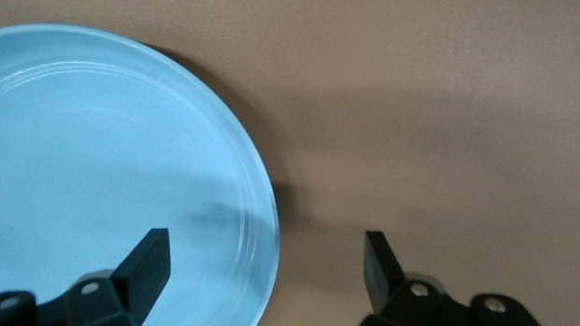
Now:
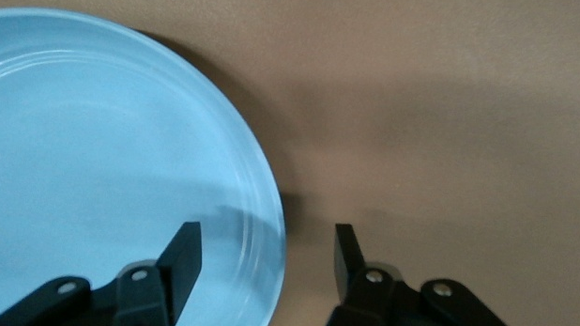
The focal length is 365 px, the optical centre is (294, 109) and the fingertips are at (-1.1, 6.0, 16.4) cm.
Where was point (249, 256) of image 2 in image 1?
[245, 250]
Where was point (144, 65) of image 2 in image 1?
[152, 76]
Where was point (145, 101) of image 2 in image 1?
[151, 110]
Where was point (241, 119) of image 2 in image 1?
[241, 128]
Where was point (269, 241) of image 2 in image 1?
[264, 237]
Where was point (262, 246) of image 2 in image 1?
[257, 241]
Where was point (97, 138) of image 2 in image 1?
[105, 142]
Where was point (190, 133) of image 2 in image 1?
[193, 139]
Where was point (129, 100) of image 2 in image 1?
[137, 108]
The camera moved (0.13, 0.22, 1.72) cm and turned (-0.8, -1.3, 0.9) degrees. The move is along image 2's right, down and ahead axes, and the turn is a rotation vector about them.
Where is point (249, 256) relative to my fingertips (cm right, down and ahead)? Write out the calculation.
Same point in image 1: (245, 250)
Lens distortion: small, but the parallax is too slight for a reliable depth
Estimated depth ≈ 17.7 cm
Right of the camera = (x − centre x) × depth ÷ focal length = (249 − 294) × 17.7 ÷ 365 = -2.2 cm
Down from the camera = (y − centre y) × depth ÷ focal length = (256 − 109) × 17.7 ÷ 365 = 7.1 cm
Offset = (right, down, depth) − fingertips = (-2.2, 7.1, 17.7) − (-1.1, 6.0, 16.4) = (-1.1, 1.1, 1.3) cm
Would closing now pinch that exact spot? maybe
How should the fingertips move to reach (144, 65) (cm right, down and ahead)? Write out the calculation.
Same point in image 1: (152, 76)
Lens distortion: small
With the camera's turn undone = (152, 76) rotated by (0.8, 1.3, -0.9) degrees = (161, 73)
Shift in x = 161 − 144 = 17 px
Pixels from centre = 161 − 294 = -133 px
Depth = (focal length × move right − pixels from centre × move ahead) ÷ shift = (365 × 0.13 − (-133) × 1.72) ÷ 17 = (47.45 − (-228.76)) ÷ 17 = 276.21 ÷ 17 = 16.2 cm
Right of the camera = (x − centre x) × depth ÷ focal length = (144 − 294) × 16.2 ÷ 365 = -6.7 cm
Down from the camera = (y − centre y) × depth ÷ focal length = (65 − 109) × 16.2 ÷ 365 = -2.0 cm
Offset = (right, down, depth) − fingertips = (-6.7, -2.0, 16.2) − (-1.1, 6.0, 16.4) = (-5.6, -8.0, -0.2) cm
Would closing now pinch that exact spot? no
